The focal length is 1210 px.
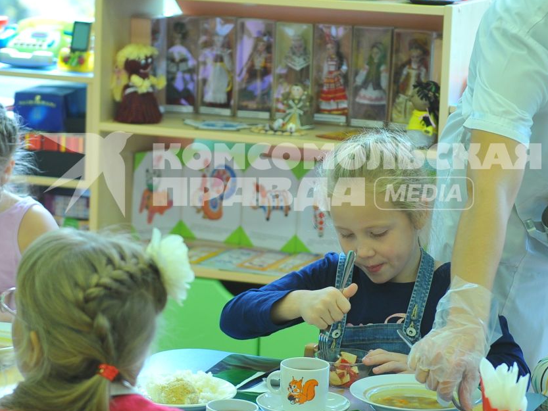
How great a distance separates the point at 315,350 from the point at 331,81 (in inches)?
42.4

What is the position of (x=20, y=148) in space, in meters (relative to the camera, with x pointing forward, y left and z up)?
(2.34, 0.49, 0.11)

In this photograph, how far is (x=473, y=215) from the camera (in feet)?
5.66

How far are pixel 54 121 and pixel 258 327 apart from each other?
3.71ft

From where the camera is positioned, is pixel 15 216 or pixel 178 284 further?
pixel 15 216

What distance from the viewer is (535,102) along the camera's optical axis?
1.81m

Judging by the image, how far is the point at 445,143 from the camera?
211cm

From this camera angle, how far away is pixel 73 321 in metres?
1.22

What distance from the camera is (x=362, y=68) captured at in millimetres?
2887

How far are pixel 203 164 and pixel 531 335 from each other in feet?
3.98

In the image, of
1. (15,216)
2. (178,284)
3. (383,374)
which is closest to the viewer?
(178,284)

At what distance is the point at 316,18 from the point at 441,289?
1.22 m

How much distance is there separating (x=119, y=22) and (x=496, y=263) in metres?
1.43

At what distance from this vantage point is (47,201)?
2998mm

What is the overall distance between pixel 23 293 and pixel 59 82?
1.78 meters

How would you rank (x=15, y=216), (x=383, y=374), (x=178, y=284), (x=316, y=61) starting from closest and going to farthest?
1. (x=178, y=284)
2. (x=383, y=374)
3. (x=15, y=216)
4. (x=316, y=61)

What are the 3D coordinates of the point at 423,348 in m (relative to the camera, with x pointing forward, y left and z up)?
(1.62, -0.20, -0.19)

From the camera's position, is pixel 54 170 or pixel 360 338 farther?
pixel 54 170

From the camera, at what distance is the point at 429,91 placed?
272 cm

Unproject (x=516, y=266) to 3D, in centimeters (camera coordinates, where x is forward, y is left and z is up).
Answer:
(206, -41, -10)

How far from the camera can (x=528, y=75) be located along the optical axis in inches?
70.8

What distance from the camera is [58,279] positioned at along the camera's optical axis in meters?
1.23
